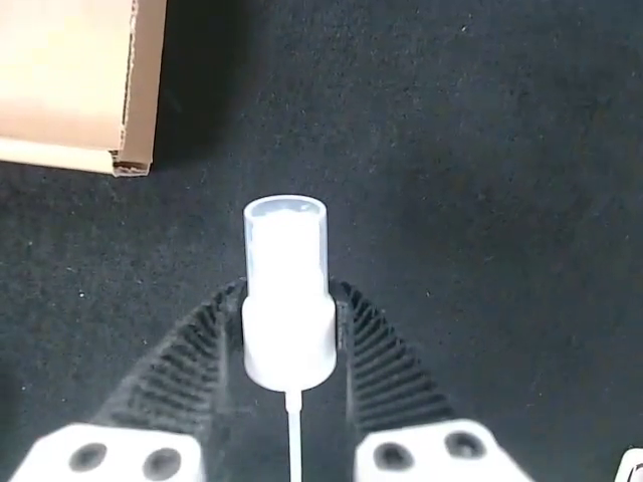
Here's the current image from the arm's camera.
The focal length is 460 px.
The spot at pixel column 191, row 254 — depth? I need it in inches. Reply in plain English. The spot at pixel column 191, row 254 appears at a camera distance of 9 in.
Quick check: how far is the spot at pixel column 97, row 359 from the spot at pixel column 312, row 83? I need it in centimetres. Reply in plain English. A string stretched from the spot at pixel column 97, row 359 to the spot at pixel column 312, row 83 would measure 17 cm.
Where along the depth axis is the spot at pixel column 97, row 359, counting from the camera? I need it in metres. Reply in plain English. The camera is separated from the spot at pixel column 97, row 359 by 0.22 m.
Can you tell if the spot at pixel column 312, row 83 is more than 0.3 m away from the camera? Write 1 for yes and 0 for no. 0
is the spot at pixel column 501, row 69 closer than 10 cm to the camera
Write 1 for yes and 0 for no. 0
